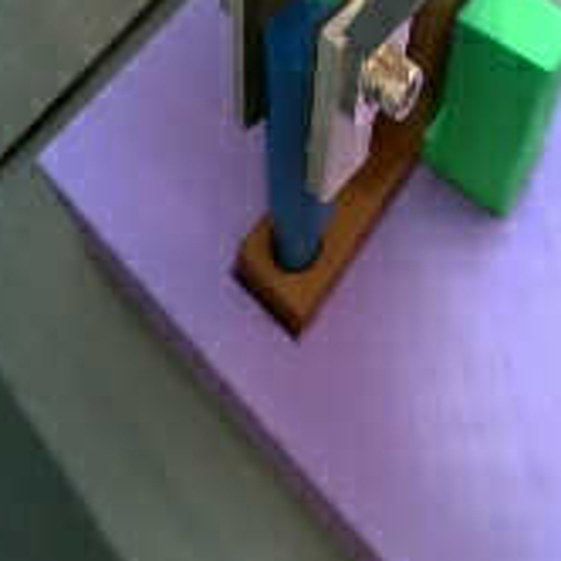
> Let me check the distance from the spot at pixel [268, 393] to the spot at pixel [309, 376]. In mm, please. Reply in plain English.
Looks like 14mm.
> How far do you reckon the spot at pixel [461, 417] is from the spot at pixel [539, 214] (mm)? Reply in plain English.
~67mm
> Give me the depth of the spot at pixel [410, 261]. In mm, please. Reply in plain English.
The spot at pixel [410, 261] sits about 192mm away.
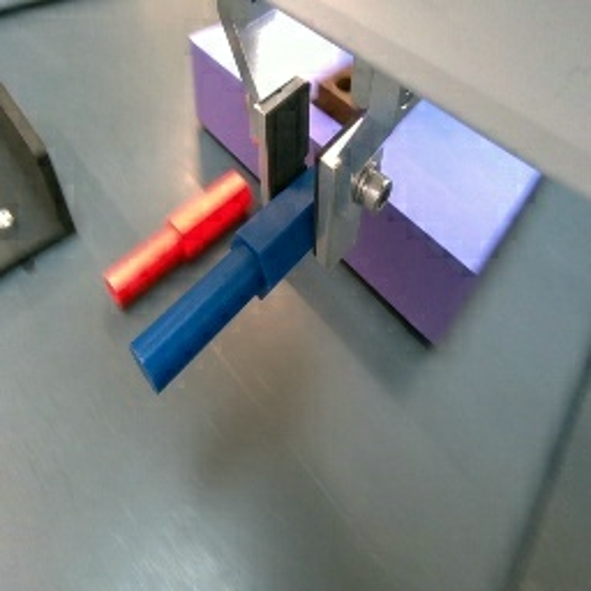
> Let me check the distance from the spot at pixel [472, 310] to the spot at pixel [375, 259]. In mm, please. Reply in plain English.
Looks like 75mm.
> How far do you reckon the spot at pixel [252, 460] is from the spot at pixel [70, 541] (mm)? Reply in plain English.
~81mm
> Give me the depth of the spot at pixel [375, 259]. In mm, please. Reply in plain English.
The spot at pixel [375, 259] sits about 218mm away.
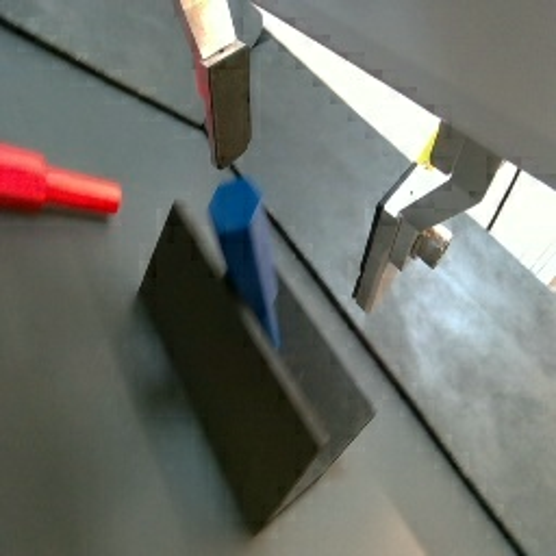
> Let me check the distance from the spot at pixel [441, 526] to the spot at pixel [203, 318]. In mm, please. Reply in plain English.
Looks like 205mm.
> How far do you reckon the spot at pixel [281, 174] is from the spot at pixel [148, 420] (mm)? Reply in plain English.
~354mm
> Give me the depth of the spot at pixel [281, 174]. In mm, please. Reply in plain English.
The spot at pixel [281, 174] sits about 461mm away.
